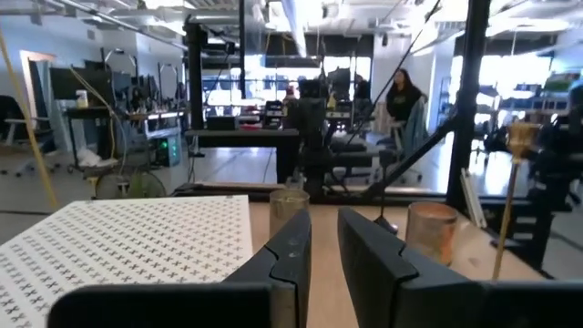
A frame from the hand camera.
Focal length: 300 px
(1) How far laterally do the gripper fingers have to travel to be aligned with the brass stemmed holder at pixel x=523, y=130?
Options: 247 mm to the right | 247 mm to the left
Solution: 247 mm to the right
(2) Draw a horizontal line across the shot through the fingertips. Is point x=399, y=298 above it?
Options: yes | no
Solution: no
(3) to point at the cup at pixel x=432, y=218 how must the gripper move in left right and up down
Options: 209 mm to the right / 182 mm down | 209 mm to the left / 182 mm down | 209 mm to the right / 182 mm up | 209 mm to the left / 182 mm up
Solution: 209 mm to the right / 182 mm down
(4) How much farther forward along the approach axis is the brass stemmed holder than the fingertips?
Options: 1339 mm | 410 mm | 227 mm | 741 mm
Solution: 227 mm
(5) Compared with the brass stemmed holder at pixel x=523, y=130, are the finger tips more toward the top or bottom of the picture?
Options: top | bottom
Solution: bottom
